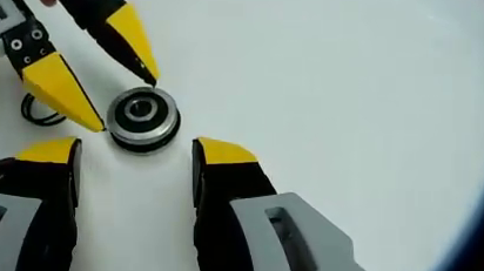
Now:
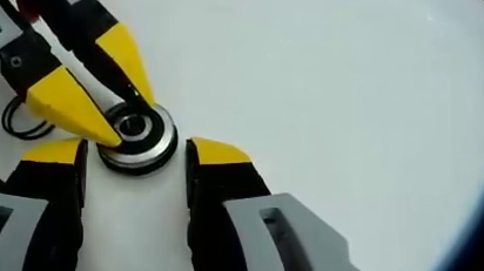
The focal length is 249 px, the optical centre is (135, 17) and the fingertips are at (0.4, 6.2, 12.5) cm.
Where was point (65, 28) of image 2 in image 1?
[79, 9]
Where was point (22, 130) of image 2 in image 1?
[41, 117]
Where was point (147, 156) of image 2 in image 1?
[152, 135]
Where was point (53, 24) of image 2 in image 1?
[68, 5]
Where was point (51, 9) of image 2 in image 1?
out of view
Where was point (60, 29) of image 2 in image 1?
[75, 10]
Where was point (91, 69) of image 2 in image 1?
[102, 45]
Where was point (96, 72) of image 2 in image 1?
[107, 47]
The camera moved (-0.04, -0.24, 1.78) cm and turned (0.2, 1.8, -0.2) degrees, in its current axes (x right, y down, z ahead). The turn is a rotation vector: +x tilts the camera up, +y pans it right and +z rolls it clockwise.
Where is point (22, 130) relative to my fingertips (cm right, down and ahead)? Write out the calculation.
In image 1: (41, 117)
Lens distortion: too large to triangulate
Depth ≈ 14.2 cm
Right of the camera ≈ -7.5 cm
Down from the camera ≈ 7.6 cm
From the fingertips = (right, down, depth) - fingertips = (-7.5, 7.6, 14.2) - (0.4, 6.2, 12.5) = (-7.9, 1.4, 1.7) cm
Between the fingers? no
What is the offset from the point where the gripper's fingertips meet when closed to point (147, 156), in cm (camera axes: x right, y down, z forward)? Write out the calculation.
In image 1: (152, 135)
Lens distortion: too large to triangulate
Depth ≈ 10.4 cm
Right of the camera ≈ 0.6 cm
Down from the camera ≈ 6.6 cm
From the fingertips = (right, down, depth) - fingertips = (0.6, 6.6, 10.4) - (0.4, 6.2, 12.5) = (0.2, 0.4, -2.1) cm
Between the fingers? yes
